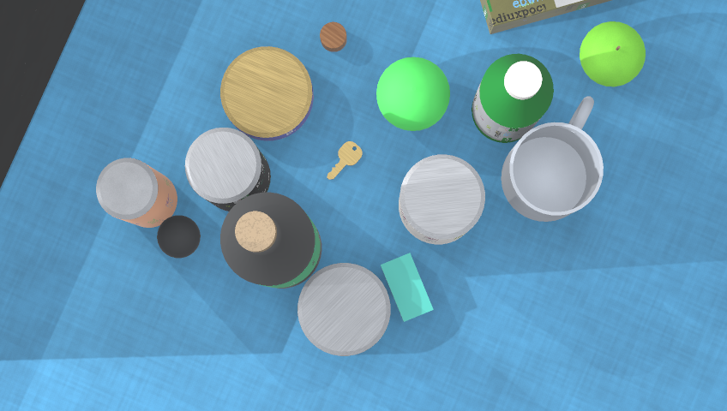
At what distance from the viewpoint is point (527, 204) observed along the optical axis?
1343 mm

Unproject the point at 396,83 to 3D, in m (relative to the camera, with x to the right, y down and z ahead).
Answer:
(0.030, -0.110, 1.382)

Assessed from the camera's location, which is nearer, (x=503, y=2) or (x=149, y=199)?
(x=149, y=199)

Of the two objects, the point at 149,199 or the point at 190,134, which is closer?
the point at 149,199

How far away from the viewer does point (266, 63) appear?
4.636 feet

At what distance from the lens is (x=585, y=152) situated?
4.582 feet

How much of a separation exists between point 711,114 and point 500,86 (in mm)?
268

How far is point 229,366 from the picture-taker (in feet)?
4.69

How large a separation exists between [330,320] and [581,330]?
23.5cm

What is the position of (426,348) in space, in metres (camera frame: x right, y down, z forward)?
(0.059, 0.133, 1.428)

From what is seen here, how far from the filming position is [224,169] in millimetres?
1319

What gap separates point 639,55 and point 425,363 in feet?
1.13

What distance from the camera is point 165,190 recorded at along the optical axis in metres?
1.35

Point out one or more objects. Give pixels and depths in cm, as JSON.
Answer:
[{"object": "block", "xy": [406, 287], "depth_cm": 141.3}]

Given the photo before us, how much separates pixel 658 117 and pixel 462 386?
312mm

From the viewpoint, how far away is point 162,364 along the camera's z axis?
1430 mm

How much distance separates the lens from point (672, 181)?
56.56 inches
